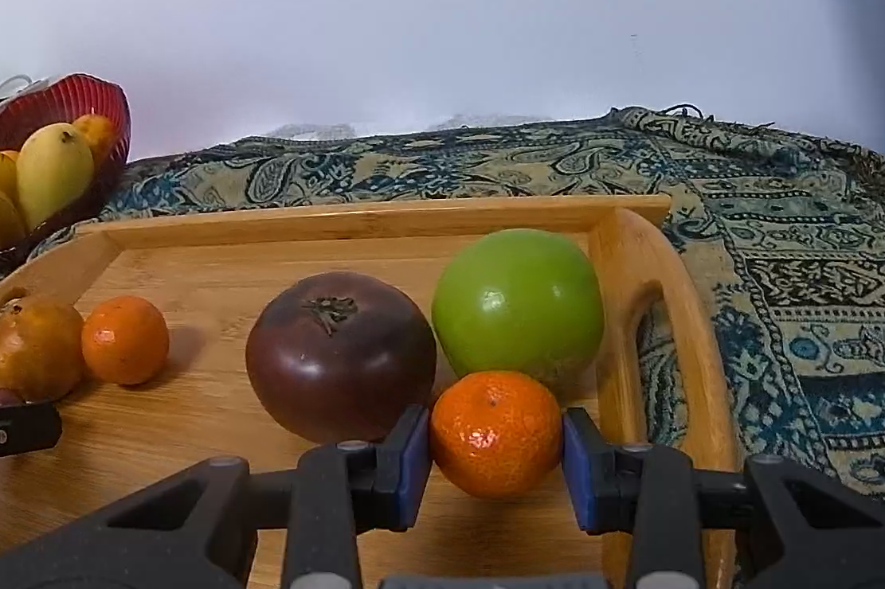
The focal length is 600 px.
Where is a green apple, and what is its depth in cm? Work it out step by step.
Position in the image: (518, 297)
Edges: (434, 295), (603, 314)
Apparent size = √((603 - 434)² + (314 - 295)²) = 170 px
Physical size ≈ 5.6 cm
Distance from the camera = focal length × physical size / apparent size = 600 × 5.6 / 170 = 19.8 cm
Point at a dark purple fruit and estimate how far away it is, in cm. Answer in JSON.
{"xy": [342, 351], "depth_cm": 17.9}
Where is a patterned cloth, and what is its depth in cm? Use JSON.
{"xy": [877, 355], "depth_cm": 22.3}
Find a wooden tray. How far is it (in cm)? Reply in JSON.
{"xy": [209, 268], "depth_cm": 30.6}
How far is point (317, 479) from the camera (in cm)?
8.4
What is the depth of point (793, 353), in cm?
22.7
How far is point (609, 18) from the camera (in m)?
0.522
